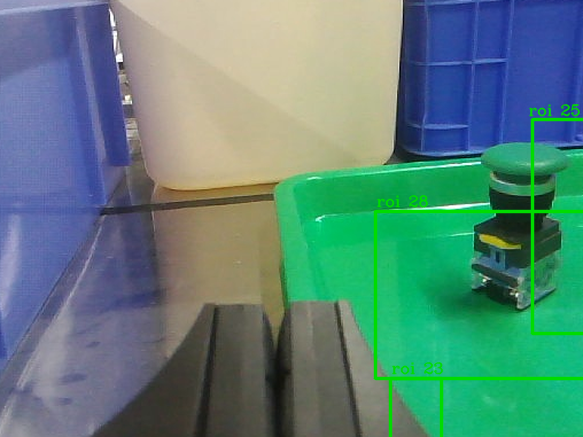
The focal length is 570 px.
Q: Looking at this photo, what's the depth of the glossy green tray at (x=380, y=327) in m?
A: about 0.281 metres
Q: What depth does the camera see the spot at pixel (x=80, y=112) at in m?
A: about 0.392 metres
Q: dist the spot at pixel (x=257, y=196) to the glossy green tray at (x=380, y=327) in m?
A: about 0.208 metres
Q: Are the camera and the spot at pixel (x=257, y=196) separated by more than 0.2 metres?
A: yes
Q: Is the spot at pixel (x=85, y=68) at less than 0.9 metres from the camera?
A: yes
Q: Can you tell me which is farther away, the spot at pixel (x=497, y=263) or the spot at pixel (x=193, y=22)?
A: the spot at pixel (x=193, y=22)
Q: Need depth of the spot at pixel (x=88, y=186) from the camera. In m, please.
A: about 0.416 metres
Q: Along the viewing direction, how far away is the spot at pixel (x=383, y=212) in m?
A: about 0.411 metres
